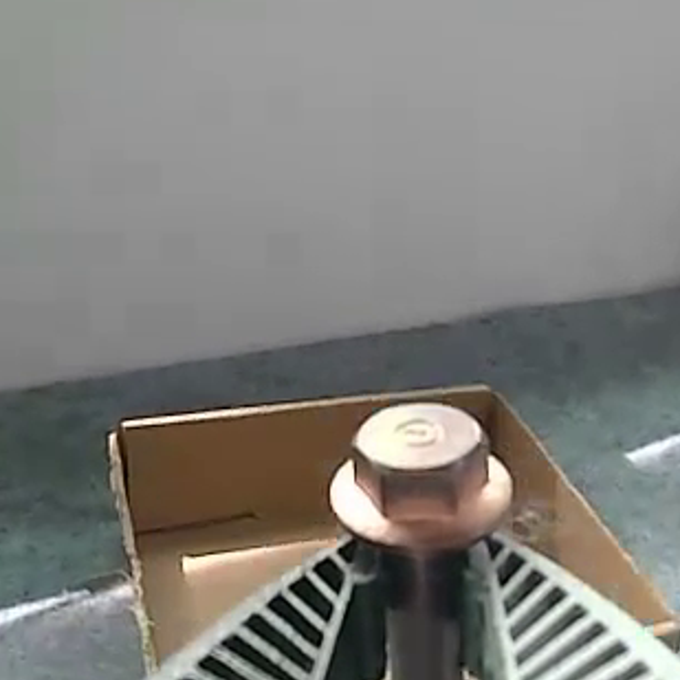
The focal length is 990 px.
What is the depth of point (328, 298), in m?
0.54
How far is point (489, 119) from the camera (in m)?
0.53
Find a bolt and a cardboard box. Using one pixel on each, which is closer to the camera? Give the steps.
Bolt: at (421, 452), depth ≈ 11.4 cm
Cardboard box: at (218, 489), depth ≈ 39.3 cm
Compare the depths: 11.4 < 39.3
Answer: bolt
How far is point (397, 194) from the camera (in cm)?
52.4
